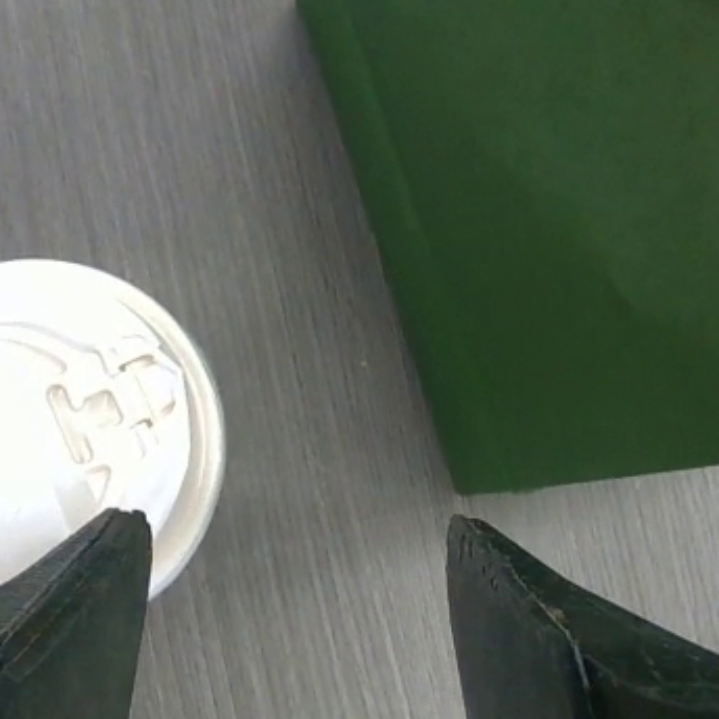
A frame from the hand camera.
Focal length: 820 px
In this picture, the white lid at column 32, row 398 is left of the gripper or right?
Left
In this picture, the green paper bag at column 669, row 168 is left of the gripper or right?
Right
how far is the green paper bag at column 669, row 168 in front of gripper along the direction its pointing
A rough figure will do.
Around 0.03m
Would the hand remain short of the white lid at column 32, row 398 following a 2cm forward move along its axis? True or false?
True
